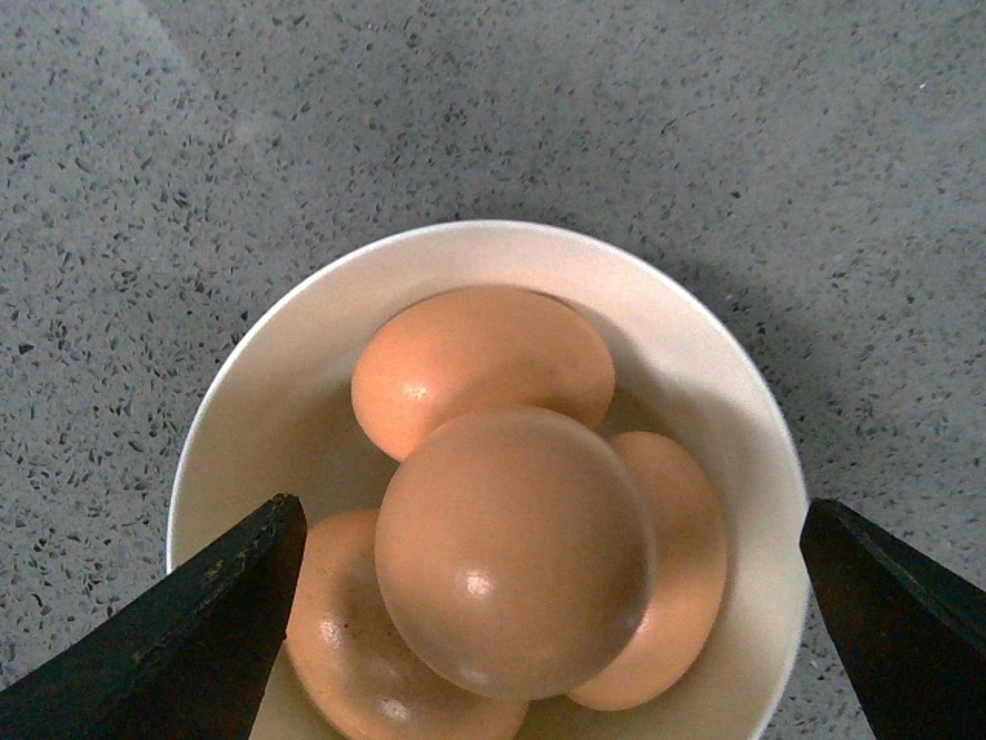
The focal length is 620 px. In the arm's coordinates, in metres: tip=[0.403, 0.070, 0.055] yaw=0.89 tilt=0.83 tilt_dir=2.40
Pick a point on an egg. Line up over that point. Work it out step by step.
Egg: at (518, 546)
Going straight down, the gripper lands at: (542, 515)
Error right in the picture ≈ -0.007 m
Error up in the picture ≈ -0.006 m
Picture right, in the arm's axes = (cos(yaw), sin(yaw)) = (cos(0.89), sin(0.89)) = (0.629, 0.777)
Picture up, in the arm's axes = (-sin(yaw), cos(yaw)) = (-0.777, 0.629)
Move = error right × picture right + error up × picture up = -0.007 × (0.629, 0.777) + (-0.006) × (-0.777, 0.629) = (0.000, -0.009) m
Target = tip + move = (0.403, 0.070) + (0.000, -0.009) = (0.403, 0.061) m
Distance to move = √(0.000² + (-0.009)²) = 0.009 m
Lined up already (within 0.02 m)? 0.009 < 0.02, so yes
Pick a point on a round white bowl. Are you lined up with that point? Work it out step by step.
Round white bowl: at (461, 255)
Going straight down, the gripper lands at: (542, 515)
Error right in the picture ≈ -0.015 m
Error up in the picture ≈ 0.053 m
Picture right, in the arm's axes = (cos(yaw), sin(yaw)) = (cos(0.89), sin(0.89)) = (0.629, 0.777)
Picture up, in the arm's axes = (-sin(yaw), cos(yaw)) = (-0.777, 0.629)
Move = error right × picture right + error up × picture up = -0.015 × (0.629, 0.777) + 0.053 × (-0.777, 0.629) = (-0.051, 0.022) m
Target = tip + move = (0.403, 0.070) + (-0.051, 0.022) = (0.352, 0.092) m
Distance to move = √((-0.051)² + 0.022²) = 0.056 m
Lined up (within 0.02 m)? 0.056 ≥ 0.02, so no
